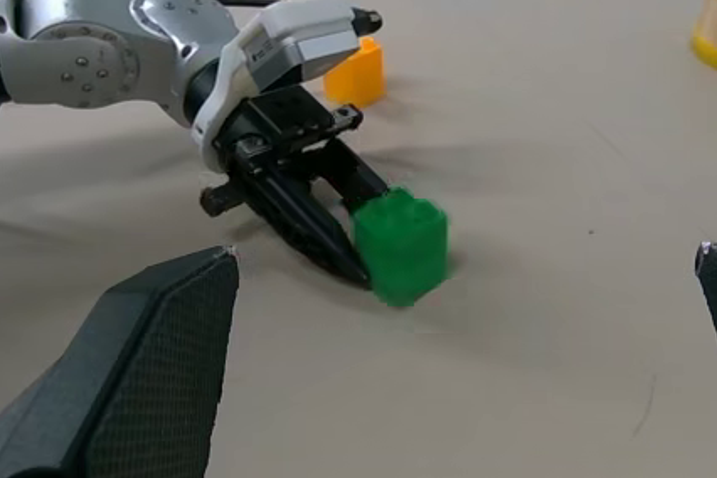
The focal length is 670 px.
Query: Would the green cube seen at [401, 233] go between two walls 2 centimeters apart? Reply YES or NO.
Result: NO
